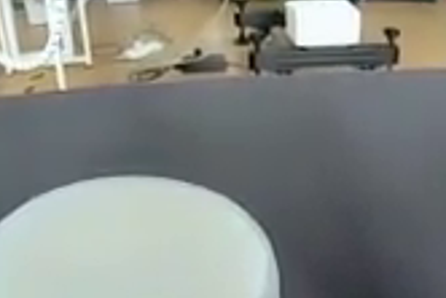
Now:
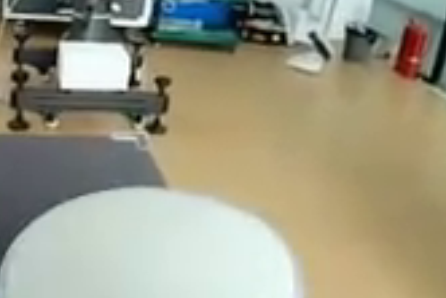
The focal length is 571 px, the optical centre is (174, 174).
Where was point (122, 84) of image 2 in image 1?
[353, 38]
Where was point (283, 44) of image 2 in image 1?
out of view
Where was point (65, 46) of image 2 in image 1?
[294, 6]
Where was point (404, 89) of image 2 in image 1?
out of view
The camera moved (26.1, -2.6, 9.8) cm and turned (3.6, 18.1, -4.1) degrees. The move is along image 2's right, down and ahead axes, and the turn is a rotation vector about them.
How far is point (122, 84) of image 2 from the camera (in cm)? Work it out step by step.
Same point in image 1: (353, 38)
Lens distortion: too large to triangulate
Estimated depth ≈ 241.3 cm
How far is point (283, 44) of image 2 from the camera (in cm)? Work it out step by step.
Same point in image 1: out of view, so can't triangulate
Estimated depth ≈ 417.3 cm
